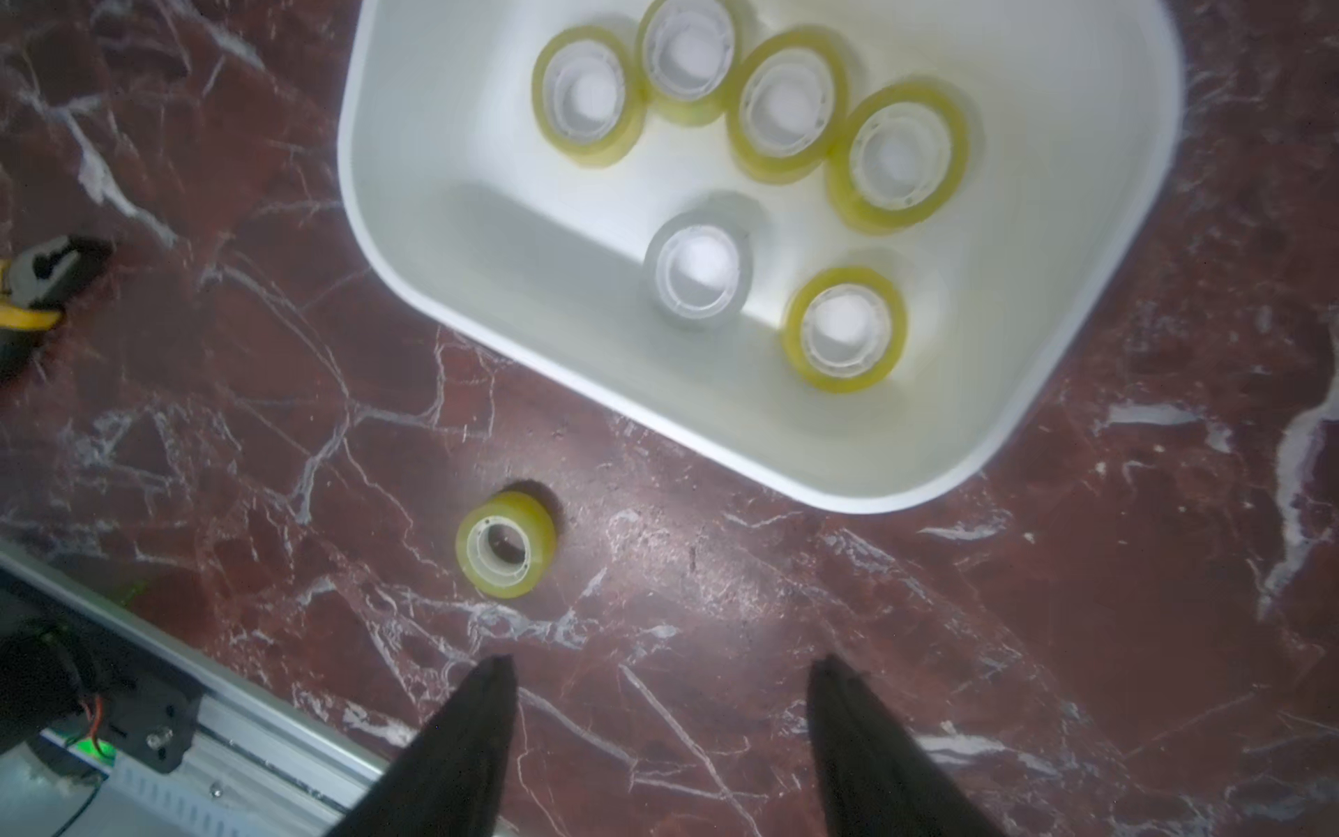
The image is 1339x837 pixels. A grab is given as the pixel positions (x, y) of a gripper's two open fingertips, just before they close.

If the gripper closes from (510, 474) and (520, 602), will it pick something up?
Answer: Yes

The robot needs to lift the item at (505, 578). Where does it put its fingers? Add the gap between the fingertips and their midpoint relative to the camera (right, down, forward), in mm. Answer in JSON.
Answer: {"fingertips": [[467, 490], [558, 589]], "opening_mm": 70, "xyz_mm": [-78, 64, 253]}

